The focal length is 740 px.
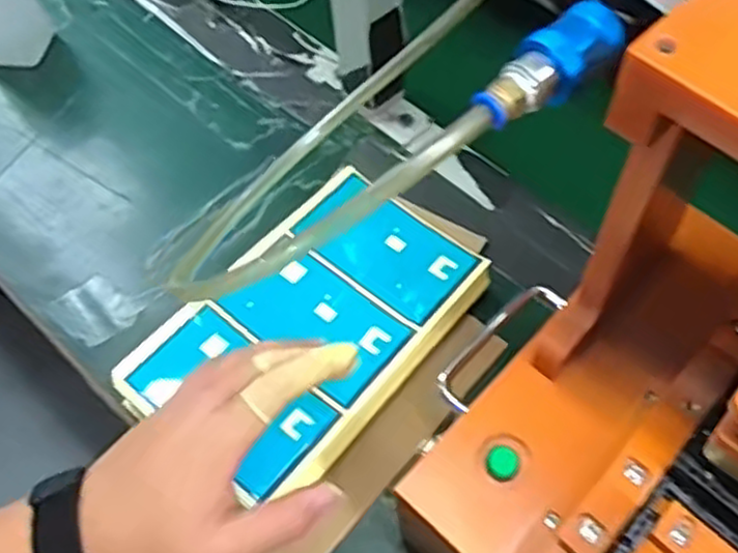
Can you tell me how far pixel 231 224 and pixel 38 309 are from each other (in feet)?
0.508

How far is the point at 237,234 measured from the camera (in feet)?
2.037

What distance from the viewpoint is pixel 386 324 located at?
525 mm

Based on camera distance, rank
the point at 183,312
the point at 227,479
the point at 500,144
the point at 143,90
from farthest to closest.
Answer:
the point at 143,90 → the point at 500,144 → the point at 183,312 → the point at 227,479

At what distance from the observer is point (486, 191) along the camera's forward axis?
2.043ft

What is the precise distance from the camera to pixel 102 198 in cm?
65.2

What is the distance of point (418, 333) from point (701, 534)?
0.236m

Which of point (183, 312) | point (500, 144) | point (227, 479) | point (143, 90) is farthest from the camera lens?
point (143, 90)

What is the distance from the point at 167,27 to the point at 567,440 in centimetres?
58.4

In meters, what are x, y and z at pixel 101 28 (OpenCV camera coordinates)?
(-0.261, -0.248, 0.768)

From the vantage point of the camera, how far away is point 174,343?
534mm

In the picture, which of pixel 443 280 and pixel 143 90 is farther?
pixel 143 90

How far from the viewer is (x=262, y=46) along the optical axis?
0.752 m

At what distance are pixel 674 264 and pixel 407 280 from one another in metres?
0.192

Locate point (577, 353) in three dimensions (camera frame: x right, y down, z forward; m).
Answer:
(0.121, 0.044, 0.420)

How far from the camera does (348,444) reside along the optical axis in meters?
0.501

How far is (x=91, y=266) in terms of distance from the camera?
0.624 meters

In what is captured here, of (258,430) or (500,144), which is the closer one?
(258,430)

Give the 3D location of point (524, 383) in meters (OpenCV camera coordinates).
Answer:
(0.087, 0.058, 0.404)

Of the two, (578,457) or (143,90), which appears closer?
(578,457)

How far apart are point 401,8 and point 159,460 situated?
0.387m

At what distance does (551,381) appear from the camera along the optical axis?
1.327ft

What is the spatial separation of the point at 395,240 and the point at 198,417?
0.224 metres
